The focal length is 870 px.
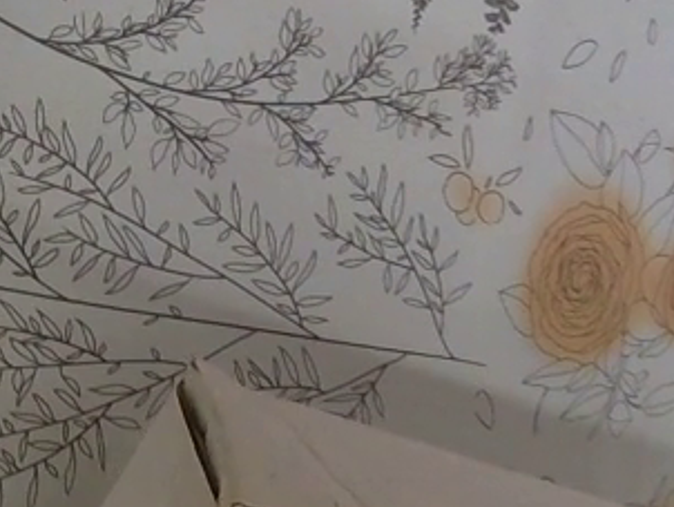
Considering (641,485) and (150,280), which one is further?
(641,485)

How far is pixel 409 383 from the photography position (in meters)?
0.206

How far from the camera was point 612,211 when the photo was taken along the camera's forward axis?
23.6 centimetres

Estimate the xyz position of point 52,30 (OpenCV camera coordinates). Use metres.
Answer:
(-0.052, -0.041, 0.154)

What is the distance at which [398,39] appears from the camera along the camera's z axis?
0.195 metres

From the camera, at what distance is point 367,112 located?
7.58 inches

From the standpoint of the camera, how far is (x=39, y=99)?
0.154 m

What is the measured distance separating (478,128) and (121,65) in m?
0.088

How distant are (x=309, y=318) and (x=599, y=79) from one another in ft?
0.329

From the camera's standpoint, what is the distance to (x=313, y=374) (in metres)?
0.192

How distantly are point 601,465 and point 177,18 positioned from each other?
0.164 metres

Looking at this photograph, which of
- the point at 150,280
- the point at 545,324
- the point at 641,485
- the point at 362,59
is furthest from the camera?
the point at 641,485

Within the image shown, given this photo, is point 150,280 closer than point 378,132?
Yes

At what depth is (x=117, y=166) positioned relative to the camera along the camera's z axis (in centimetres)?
16.3

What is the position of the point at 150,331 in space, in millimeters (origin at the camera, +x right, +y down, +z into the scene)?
(-37, 16, 171)

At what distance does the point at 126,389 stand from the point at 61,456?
1.8cm

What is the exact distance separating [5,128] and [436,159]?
0.098 meters

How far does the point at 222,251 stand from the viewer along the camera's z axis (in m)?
0.177

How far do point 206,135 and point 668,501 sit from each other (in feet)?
0.578

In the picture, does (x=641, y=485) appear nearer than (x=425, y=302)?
No

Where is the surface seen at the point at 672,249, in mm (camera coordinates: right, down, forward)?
(91, -1, 250)

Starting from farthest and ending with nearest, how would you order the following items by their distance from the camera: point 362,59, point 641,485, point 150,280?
point 641,485 → point 362,59 → point 150,280

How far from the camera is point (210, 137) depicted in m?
0.173
